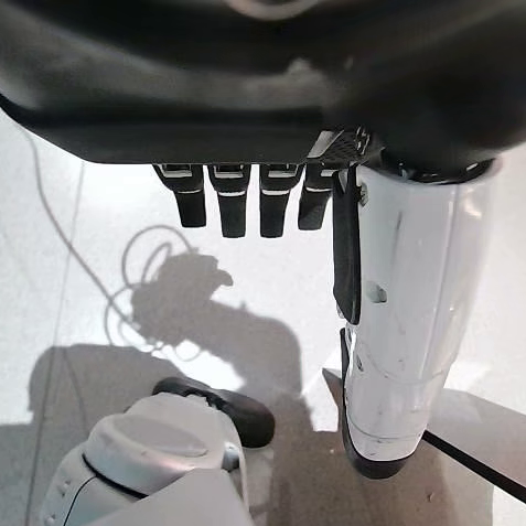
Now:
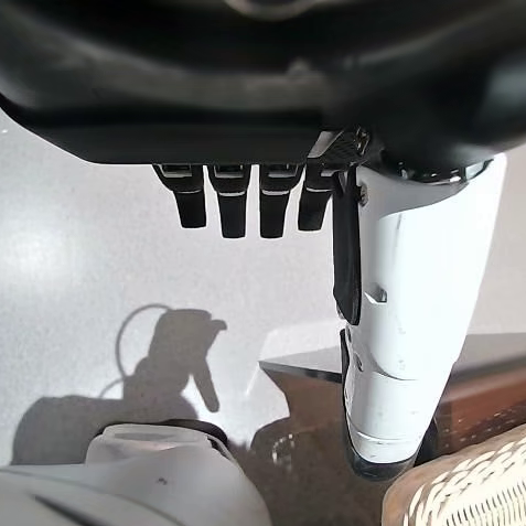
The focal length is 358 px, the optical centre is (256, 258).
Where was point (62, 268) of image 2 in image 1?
[167, 212]
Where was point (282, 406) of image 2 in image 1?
[331, 417]
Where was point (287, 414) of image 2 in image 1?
[333, 426]
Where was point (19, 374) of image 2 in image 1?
[105, 301]
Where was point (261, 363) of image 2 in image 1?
[324, 369]
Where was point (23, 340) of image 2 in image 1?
[117, 270]
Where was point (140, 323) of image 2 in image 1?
[223, 290]
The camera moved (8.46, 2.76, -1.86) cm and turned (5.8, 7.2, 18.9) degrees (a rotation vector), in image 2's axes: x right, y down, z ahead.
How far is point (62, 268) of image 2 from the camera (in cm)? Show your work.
Match in image 1: (167, 212)
Lens distortion: small
Corrected for the turn = (167, 212) rotated by (-5.8, -7.2, -18.9) degrees = (114, 287)
Disparity in x = 114 - 62 = 52 px
Pixels from centre = 114 - 256 = -142 px
Depth = (focal length * move right - pixels from centre * move ahead) / disparity = (358 * 8.46 - (-142) * (-1.86)) / 52 = (3028.68 - 264.12) / 52 = 2764.56 / 52 = 53.2 cm
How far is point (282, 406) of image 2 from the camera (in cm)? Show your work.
Match in image 1: (331, 417)
Lens distortion: small
Corrected for the turn = (331, 417) rotated by (-5.8, -7.2, -18.9) degrees = (342, 430)
Disparity in x = 342 - 282 = 60 px
Pixels from centre = 342 - 256 = 86 px
Depth = (focal length * move right - pixels from centre * move ahead) / disparity = (358 * 8.46 - 86 * (-1.86)) / 60 = (3028.68 - (-159.96)) / 60 = 3188.64 / 60 = 53.1 cm
